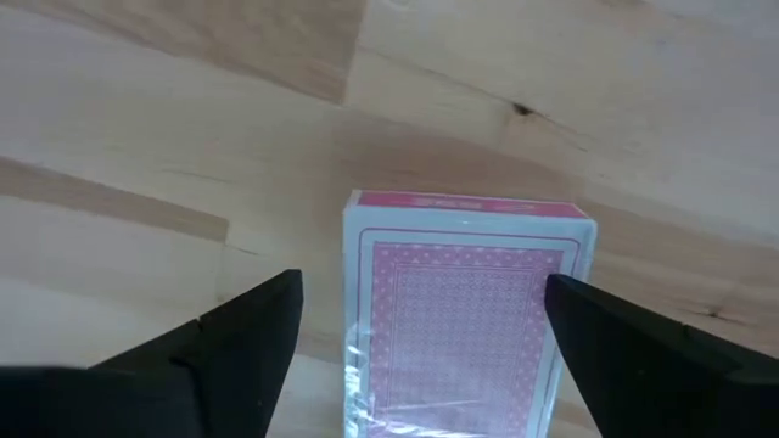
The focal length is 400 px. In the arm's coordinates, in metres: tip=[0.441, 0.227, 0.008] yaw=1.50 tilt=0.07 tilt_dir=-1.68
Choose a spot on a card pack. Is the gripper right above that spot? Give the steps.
Card pack: at (465, 319)
Going straight down, the gripper lands at: (428, 288)
Offset right in the image ≈ 0.010 m
Offset up in the image ≈ -0.007 m
Image right, in the arm's axes = (cos(yaw), sin(yaw)) = (cos(1.50), sin(1.50)) = (0.071, 0.997)
Image up, in the arm's axes = (-sin(yaw), cos(yaw)) = (-0.997, 0.071)
Move = offset right × image right + offset up × image up = 0.010 × (0.071, 0.997) + (-0.007) × (-0.997, 0.071) = (0.008, 0.009) m
New position = tip + move = (0.441, 0.227) + (0.008, 0.009) = (0.449, 0.236) m
Length of the move = √(0.008² + 0.009²) = 0.012 m
Lined up (within 0.02 m)? 0.012 < 0.02, so yes
